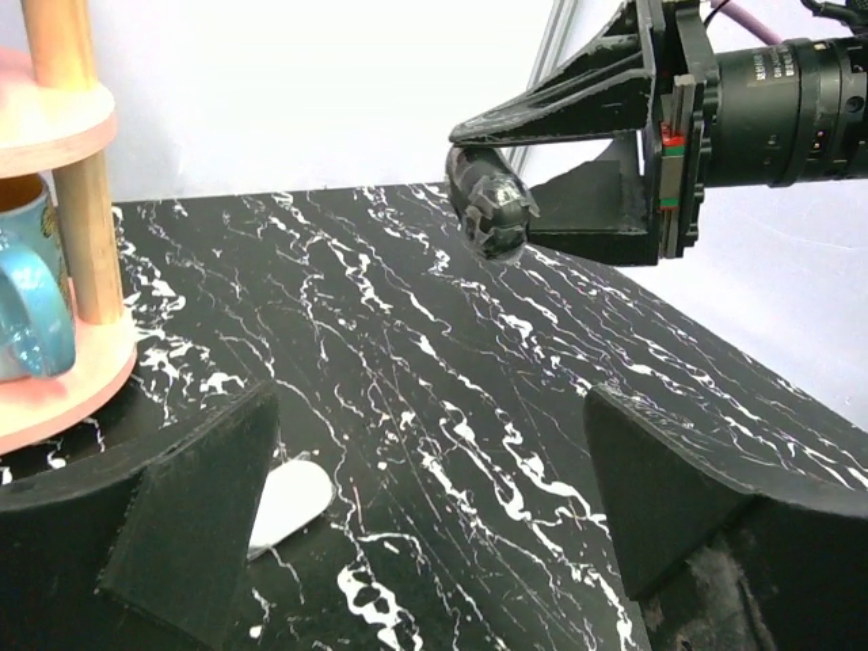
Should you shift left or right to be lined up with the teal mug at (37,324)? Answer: left
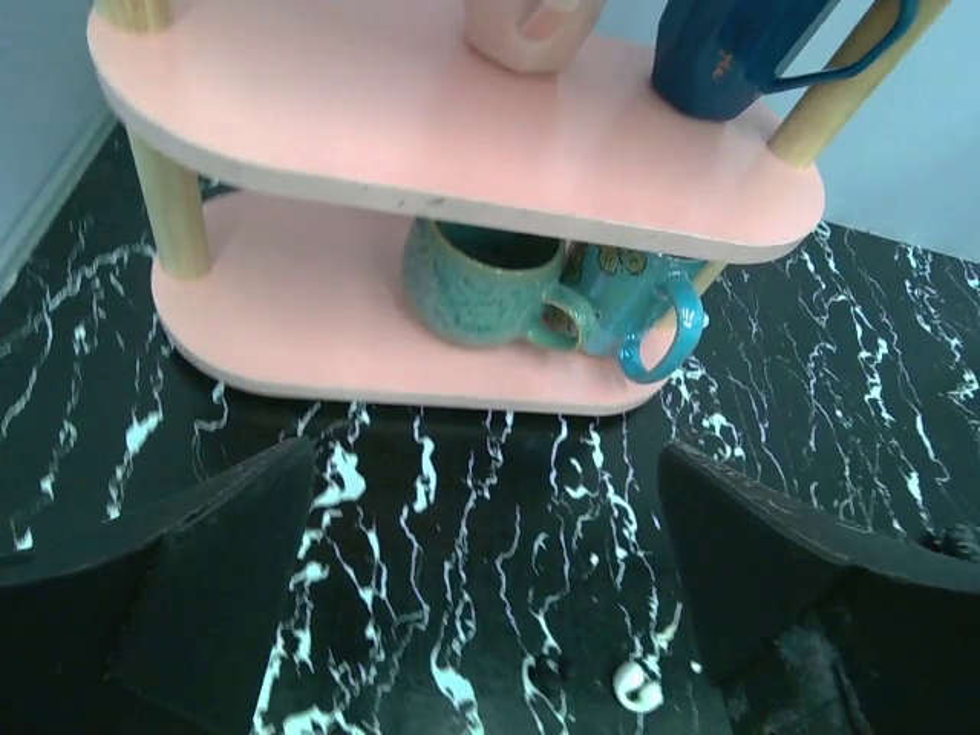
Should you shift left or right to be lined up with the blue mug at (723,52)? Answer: right
